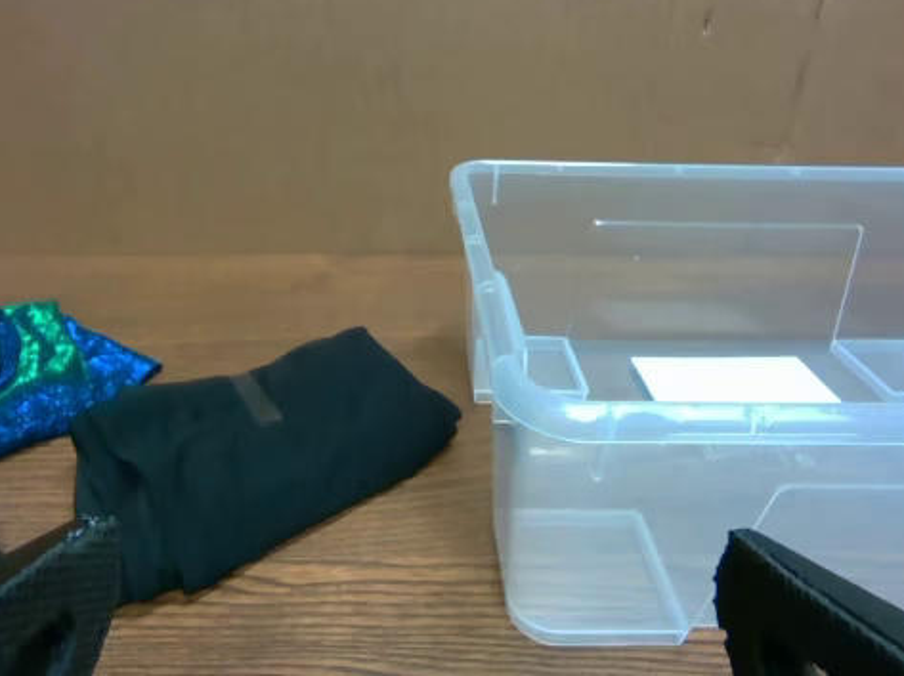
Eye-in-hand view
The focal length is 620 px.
Give me the depth of the garment seen at column 224, row 459.
A: 120.2 centimeters B: 61.2 centimeters C: 236.5 centimeters D: 31.1 centimeters
D
How long is the garment seen at column 224, row 459, as best you can tell?
A: 4.6 centimeters B: 9.0 centimeters C: 17.8 centimeters
C
